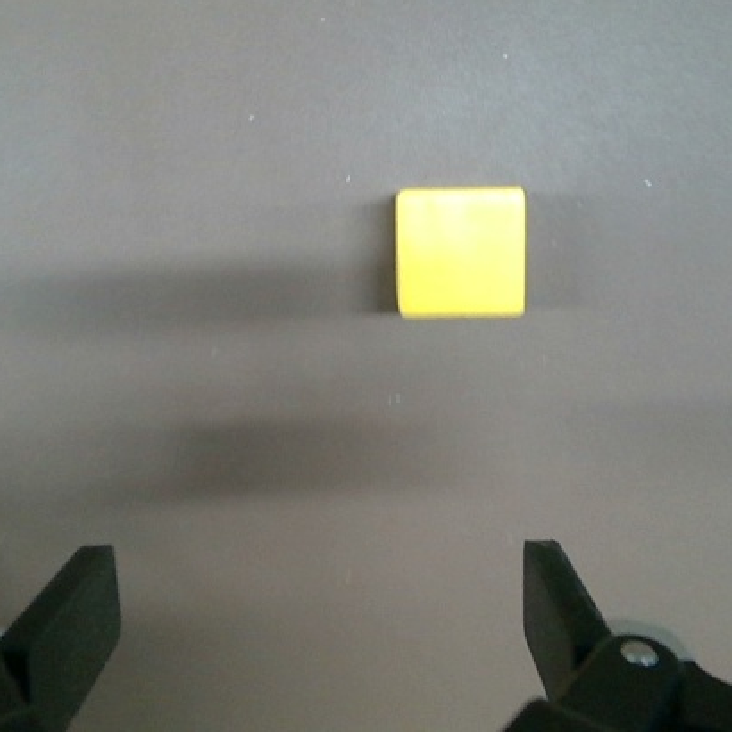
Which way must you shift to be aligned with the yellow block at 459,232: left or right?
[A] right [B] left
[A] right
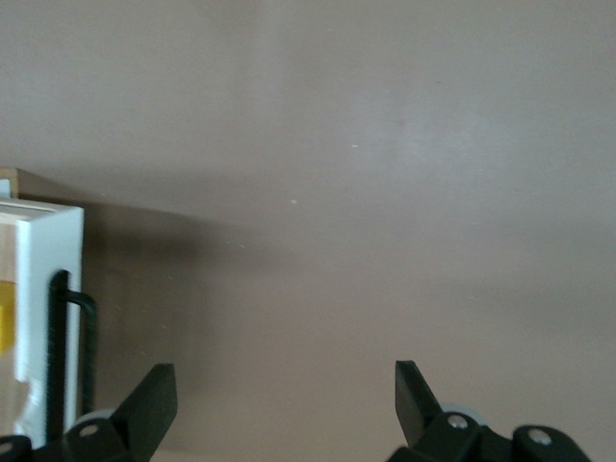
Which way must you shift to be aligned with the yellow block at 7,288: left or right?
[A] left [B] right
[A] left
